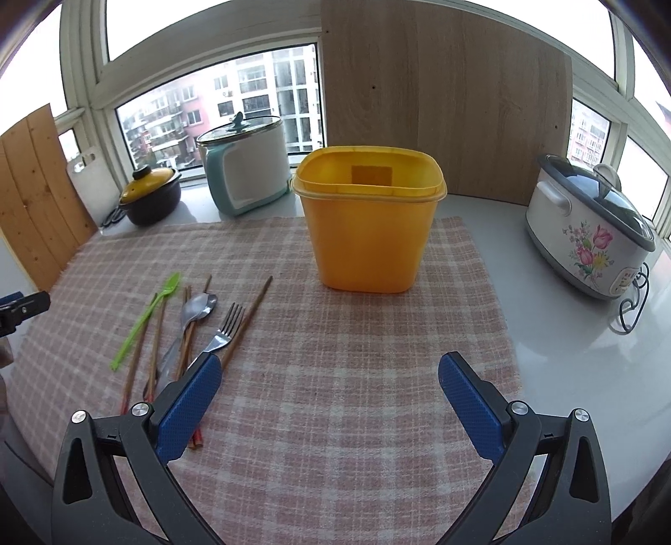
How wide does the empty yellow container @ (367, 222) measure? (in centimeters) ~11.8 centimeters.
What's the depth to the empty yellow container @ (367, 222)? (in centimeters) ~21.9 centimeters.
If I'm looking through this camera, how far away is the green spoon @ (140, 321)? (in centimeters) ~28.0 centimeters.
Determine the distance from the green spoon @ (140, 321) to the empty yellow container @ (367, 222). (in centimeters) ~31.7 centimeters.
